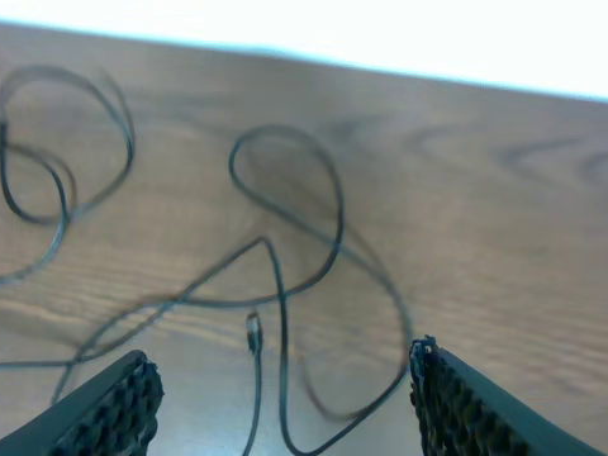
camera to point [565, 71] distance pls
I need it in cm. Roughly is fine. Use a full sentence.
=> Point [565, 71] appears at a camera distance of 48cm.
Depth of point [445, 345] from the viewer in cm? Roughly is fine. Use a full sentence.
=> The estimated depth of point [445, 345] from the camera is 42cm.
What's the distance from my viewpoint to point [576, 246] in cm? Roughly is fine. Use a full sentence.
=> The camera sees point [576, 246] at a depth of 46cm.
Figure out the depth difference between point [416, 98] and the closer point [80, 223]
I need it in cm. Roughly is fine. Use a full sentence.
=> Taking point [80, 223] as the reference, point [416, 98] is farther away by 8cm.
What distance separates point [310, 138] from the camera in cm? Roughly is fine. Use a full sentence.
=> Along the camera's viewing axis, point [310, 138] is 48cm out.
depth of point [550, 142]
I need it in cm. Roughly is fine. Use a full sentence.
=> The z-distance from the camera to point [550, 142] is 50cm.
